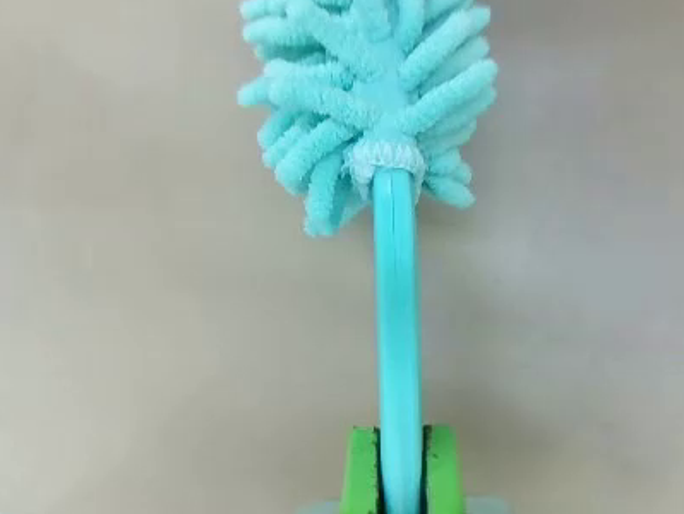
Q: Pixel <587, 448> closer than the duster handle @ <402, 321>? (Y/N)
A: N
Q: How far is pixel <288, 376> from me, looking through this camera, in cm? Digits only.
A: 30.9
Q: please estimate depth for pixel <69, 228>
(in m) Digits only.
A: 0.341
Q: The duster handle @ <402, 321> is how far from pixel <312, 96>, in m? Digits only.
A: 0.054
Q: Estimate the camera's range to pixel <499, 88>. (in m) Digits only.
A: 0.293
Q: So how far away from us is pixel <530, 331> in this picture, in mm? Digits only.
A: 285
